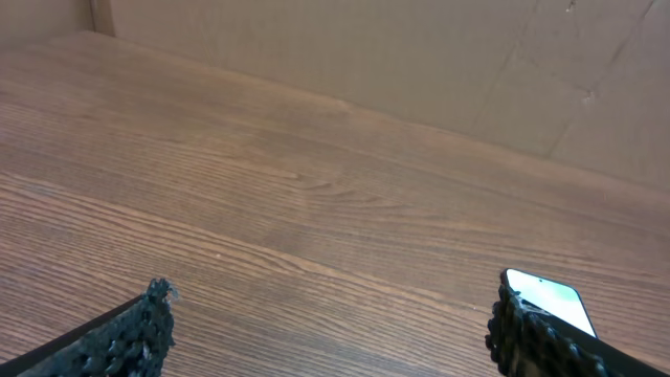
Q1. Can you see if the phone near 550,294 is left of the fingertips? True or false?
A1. False.

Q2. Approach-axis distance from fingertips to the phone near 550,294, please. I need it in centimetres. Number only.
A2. 17.8

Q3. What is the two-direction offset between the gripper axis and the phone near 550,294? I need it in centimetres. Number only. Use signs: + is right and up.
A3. [20.8, -16.4]

